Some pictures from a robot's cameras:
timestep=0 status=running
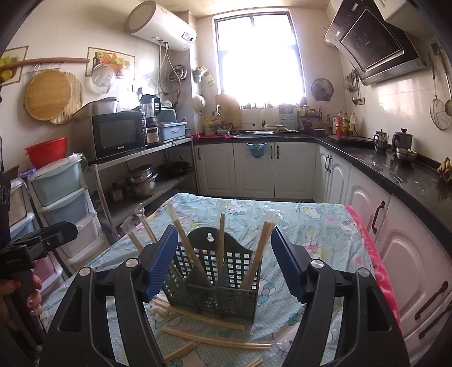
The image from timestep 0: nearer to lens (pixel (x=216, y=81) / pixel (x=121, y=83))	pixel (x=121, y=83)
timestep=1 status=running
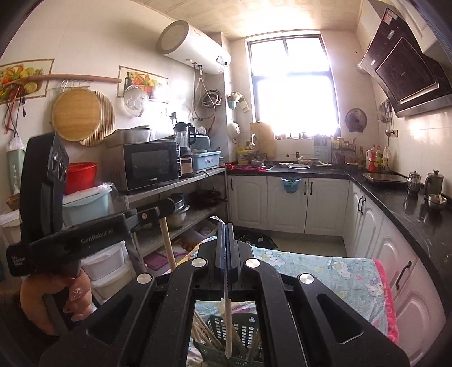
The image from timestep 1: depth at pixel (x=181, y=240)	1.41 m
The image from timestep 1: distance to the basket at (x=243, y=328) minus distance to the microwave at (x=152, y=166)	-0.73 m
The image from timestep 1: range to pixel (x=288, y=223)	1.65 m
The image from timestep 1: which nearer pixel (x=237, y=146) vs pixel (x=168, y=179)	pixel (x=168, y=179)
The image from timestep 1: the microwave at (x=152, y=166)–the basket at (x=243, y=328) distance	0.94 m
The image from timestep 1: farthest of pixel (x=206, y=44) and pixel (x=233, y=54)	pixel (x=233, y=54)
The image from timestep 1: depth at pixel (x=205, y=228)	1.51 m
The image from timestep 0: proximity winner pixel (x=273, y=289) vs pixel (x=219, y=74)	pixel (x=273, y=289)
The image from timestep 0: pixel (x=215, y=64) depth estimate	1.92 m
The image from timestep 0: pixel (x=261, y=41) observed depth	1.72 m
